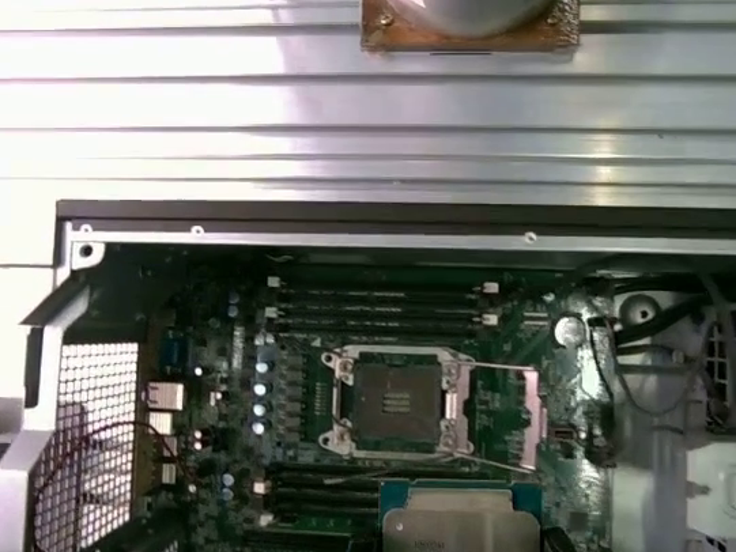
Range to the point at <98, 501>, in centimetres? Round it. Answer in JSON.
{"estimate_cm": 30}
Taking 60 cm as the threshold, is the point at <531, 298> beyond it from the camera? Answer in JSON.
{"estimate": false}
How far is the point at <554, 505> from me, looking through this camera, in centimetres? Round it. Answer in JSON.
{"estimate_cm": 34}
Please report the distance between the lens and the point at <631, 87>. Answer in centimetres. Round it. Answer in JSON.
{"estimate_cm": 38}
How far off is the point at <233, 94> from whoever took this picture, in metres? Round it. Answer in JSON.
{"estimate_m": 0.41}
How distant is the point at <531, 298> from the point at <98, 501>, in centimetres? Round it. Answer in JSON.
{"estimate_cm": 29}
